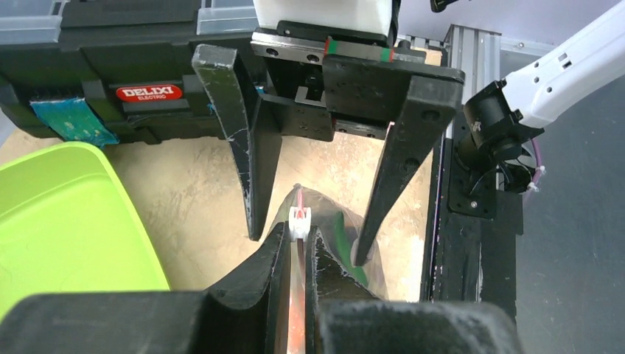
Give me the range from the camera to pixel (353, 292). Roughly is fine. 0.08 m
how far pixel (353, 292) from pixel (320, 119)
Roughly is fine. 0.13 m
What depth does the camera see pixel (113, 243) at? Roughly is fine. 0.46 m
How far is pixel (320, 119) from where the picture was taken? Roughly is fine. 0.19 m
